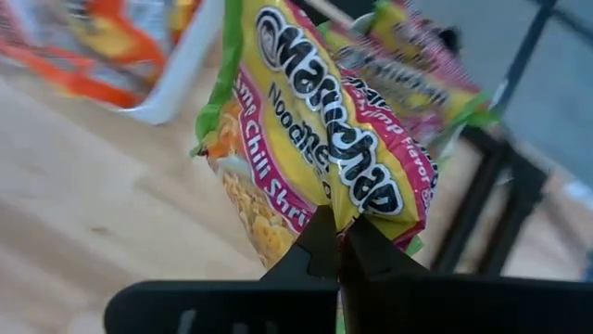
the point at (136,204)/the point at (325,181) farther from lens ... point at (136,204)
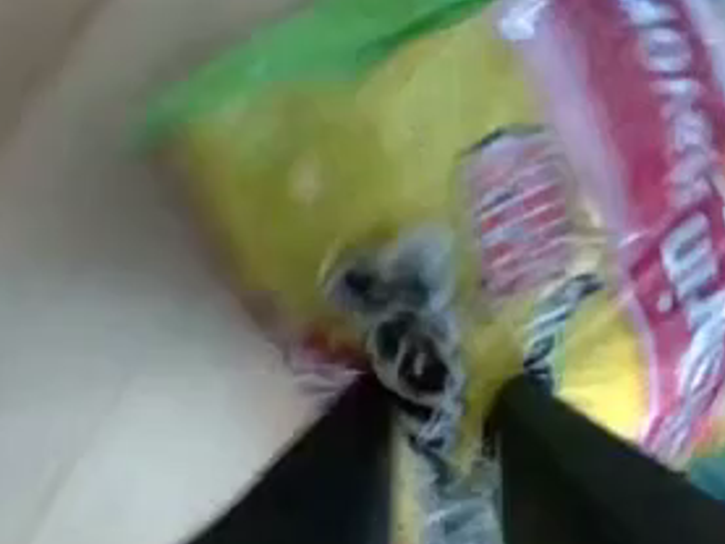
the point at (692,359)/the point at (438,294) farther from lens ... point at (692,359)
